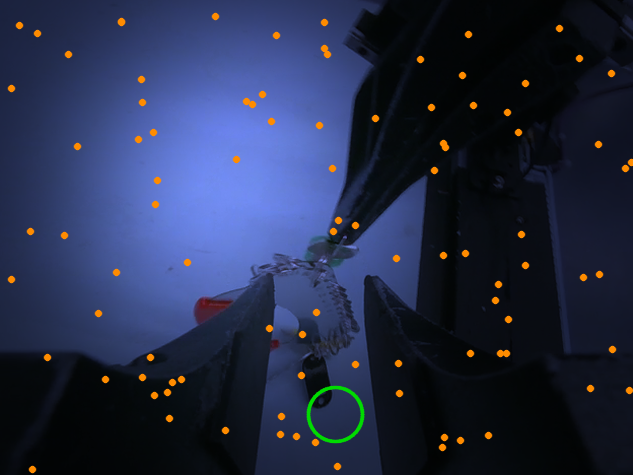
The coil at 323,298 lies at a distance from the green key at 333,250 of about 0.069 m.
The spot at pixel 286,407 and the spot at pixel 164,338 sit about 0.125 m from each other.
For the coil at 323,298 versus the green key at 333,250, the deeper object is the coil.
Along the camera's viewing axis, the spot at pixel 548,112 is 0.438 m out.
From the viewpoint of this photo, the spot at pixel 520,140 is 0.510 m away.
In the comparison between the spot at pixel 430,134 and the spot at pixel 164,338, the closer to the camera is the spot at pixel 430,134.
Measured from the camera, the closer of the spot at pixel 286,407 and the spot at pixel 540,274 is the spot at pixel 286,407.
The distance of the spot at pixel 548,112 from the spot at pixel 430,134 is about 0.368 m.
